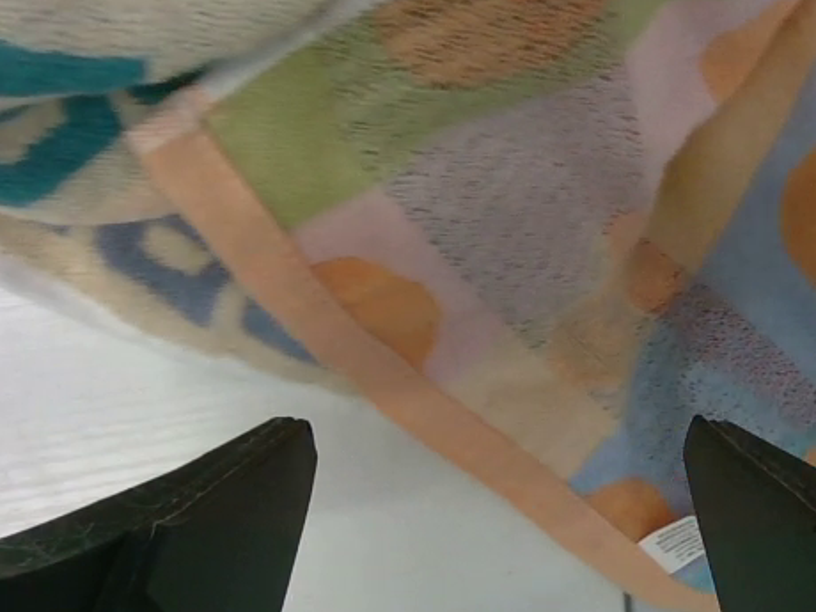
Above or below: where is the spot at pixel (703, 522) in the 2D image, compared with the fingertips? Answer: below
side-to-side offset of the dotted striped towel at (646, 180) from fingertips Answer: 4.0 cm to the right
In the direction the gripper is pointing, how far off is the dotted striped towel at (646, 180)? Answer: 6.2 cm
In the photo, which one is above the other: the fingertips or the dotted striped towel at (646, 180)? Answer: the dotted striped towel at (646, 180)
